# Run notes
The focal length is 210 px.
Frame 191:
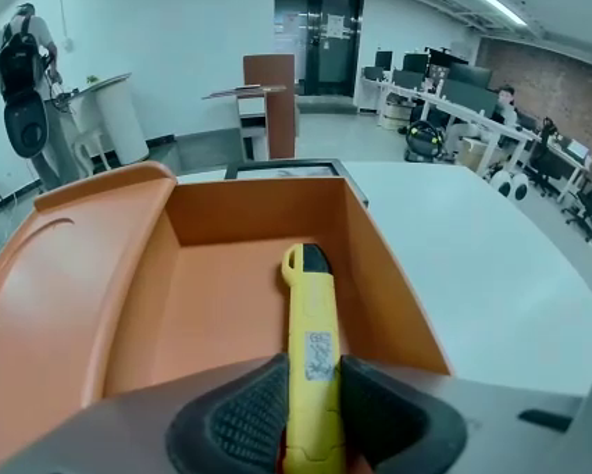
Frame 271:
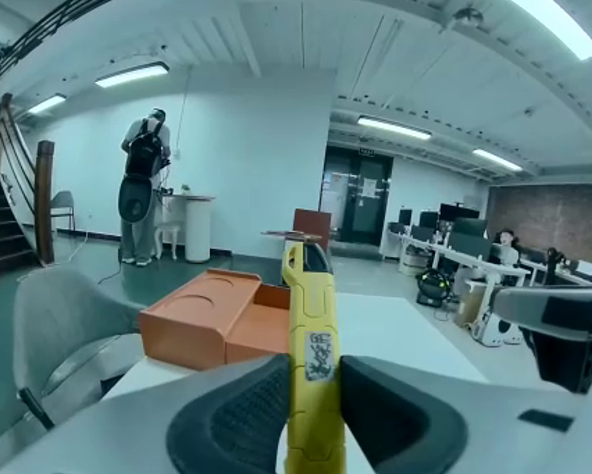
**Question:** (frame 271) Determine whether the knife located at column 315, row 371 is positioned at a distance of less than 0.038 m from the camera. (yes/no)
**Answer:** no

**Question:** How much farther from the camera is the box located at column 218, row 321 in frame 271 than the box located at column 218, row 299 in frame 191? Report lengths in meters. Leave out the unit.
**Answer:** 0.16

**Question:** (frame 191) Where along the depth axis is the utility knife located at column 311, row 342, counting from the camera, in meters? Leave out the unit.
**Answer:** 0.10

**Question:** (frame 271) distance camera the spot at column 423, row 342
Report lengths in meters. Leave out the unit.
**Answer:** 0.39

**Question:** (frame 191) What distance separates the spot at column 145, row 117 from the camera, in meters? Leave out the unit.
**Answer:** 1.78

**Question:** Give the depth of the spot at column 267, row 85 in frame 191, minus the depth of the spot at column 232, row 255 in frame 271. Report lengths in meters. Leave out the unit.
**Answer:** -1.06

